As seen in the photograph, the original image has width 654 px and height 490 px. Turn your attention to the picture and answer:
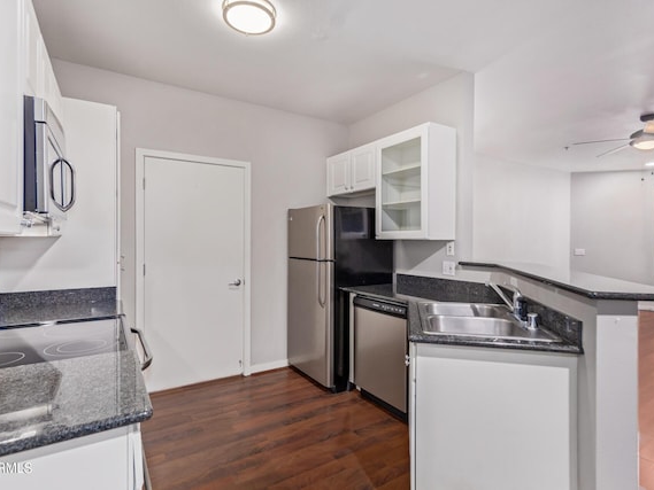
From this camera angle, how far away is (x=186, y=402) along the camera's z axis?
2.80 m

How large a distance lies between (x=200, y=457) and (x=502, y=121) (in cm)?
433

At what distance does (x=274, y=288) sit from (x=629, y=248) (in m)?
6.68

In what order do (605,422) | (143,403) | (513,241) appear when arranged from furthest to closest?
1. (513,241)
2. (605,422)
3. (143,403)

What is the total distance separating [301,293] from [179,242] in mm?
1191

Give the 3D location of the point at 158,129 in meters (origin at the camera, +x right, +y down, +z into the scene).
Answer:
(-1.43, -0.98, 2.97)

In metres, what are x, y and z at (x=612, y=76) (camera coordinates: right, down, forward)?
(2.29, -1.36, 2.91)

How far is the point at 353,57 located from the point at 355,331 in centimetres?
214

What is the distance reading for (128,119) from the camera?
285 cm

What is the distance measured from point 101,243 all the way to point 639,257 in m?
8.16

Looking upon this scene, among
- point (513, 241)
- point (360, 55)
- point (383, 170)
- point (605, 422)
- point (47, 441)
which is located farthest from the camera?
point (513, 241)

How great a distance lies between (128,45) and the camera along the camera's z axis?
2.40 m

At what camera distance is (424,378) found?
5.32 ft

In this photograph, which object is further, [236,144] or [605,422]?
[236,144]

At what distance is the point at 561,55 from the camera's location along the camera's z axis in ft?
8.47

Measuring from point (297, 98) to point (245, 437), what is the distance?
283cm

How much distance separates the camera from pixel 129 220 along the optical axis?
2.84 meters

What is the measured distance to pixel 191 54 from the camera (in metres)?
2.53

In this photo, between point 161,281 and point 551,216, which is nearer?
point 161,281

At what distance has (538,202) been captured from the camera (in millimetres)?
6456

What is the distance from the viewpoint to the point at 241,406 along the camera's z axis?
2.75m

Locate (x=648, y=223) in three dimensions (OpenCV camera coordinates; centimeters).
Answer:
(564, -38, 635)

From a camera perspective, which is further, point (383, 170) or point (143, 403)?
point (383, 170)
